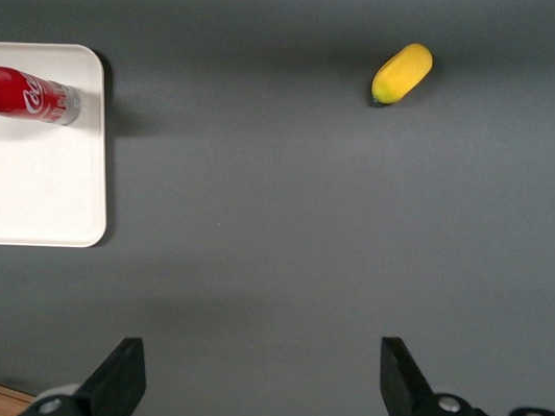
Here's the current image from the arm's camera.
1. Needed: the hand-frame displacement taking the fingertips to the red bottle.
274 millimetres to the left; 138 millimetres up; 268 millimetres forward.
